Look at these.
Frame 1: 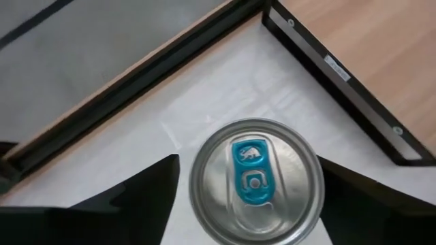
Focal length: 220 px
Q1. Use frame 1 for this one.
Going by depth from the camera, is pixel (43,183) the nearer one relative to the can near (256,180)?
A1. no

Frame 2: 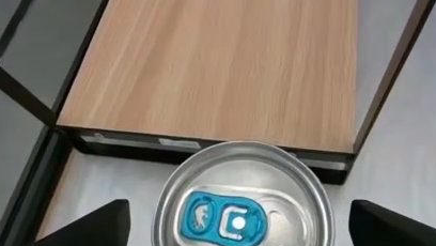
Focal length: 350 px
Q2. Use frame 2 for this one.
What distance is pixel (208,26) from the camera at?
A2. 25.6 cm

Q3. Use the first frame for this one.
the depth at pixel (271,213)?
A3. 8.0 cm

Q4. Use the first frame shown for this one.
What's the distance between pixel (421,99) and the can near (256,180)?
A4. 17.2 cm

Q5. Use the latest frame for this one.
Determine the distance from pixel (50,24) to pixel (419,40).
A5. 159.2 cm

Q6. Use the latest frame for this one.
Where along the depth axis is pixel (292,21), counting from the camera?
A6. 24.6 cm

